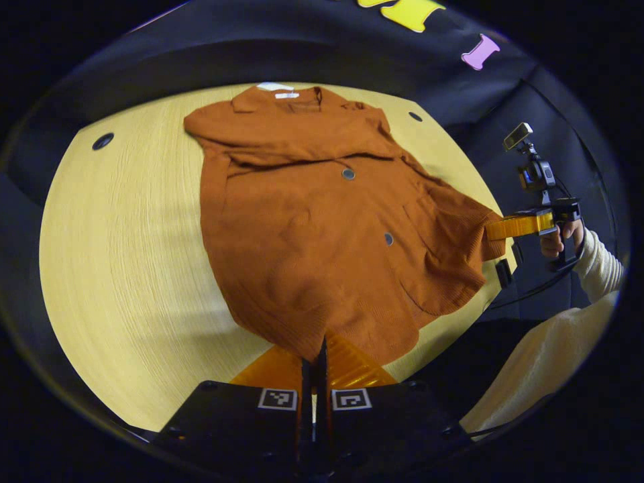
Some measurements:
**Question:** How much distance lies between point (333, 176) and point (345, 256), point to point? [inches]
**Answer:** 5.9

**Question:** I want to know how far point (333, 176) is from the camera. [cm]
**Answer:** 33.1

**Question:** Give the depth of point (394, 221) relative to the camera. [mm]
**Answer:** 332

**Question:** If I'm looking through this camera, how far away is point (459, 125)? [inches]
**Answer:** 25.8

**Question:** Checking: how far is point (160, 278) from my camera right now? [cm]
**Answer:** 19.4

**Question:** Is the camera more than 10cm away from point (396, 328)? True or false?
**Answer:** True

